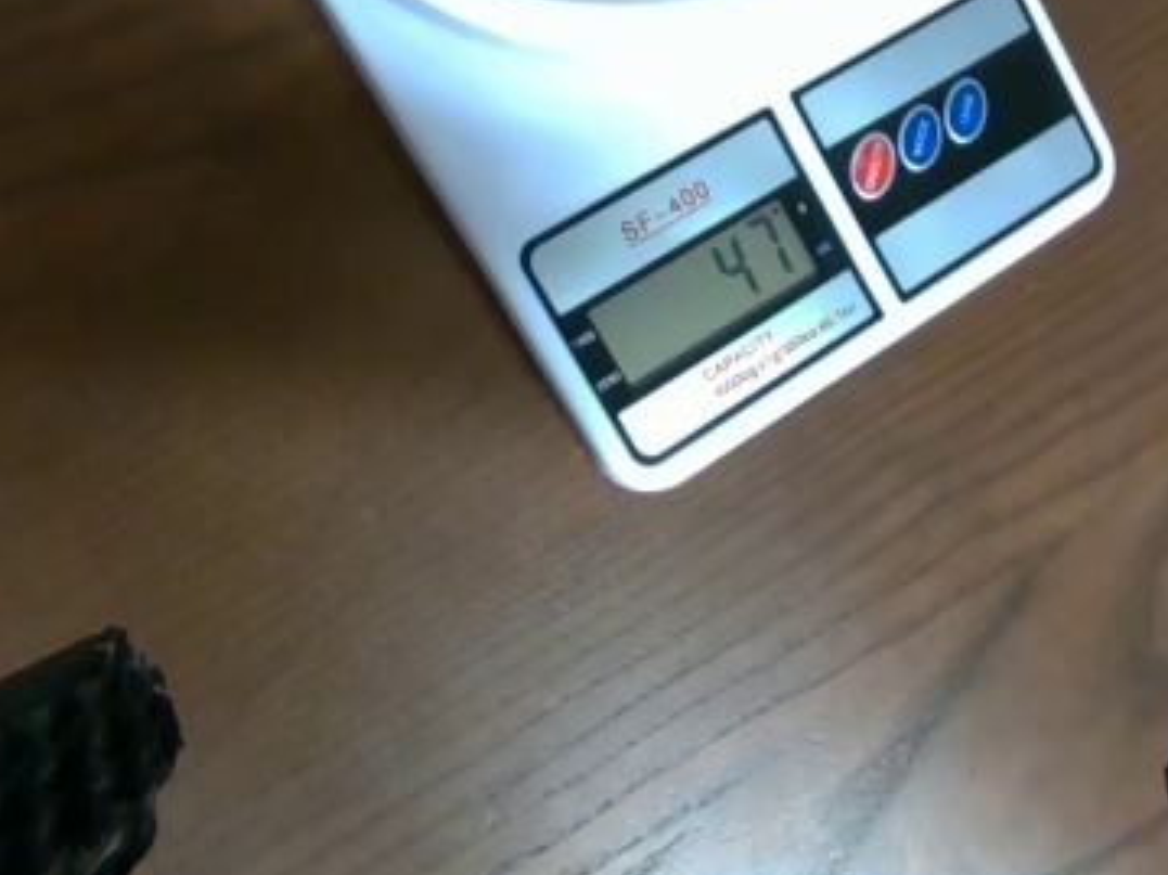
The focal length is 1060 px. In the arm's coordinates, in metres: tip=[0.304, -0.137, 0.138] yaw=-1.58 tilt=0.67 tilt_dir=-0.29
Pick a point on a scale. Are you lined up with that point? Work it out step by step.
Scale: at (749, 164)
Going straight down, the gripper lands at: (534, 607)
Gap right in the picture ≈ 0.044 m
Gap up in the picture ≈ 0.098 m
Picture right, in the arm's axes = (cos(yaw), sin(yaw)) = (cos(-1.58), sin(-1.58)) = (-0.009, -1.000)
Picture up, in the arm's axes = (-sin(yaw), cos(yaw)) = (1.000, -0.009)
Move = gap right × picture right + gap up × picture up = 0.044 × (-0.009, -1.000) + 0.098 × (1.000, -0.009) = (0.098, -0.045) m
Goal = tip + move = (0.304, -0.137) + (0.098, -0.045) = (0.402, -0.182) m
Length of the move = √(0.098² + (-0.045)²) = 0.108 m
Lined up (within 0.02 m)? 0.108 ≥ 0.02, so no
